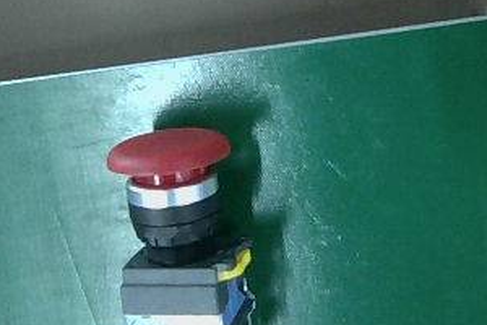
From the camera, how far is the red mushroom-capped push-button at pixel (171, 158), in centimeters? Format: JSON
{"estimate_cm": 24.3}

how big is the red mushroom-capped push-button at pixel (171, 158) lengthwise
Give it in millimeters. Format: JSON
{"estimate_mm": 38}

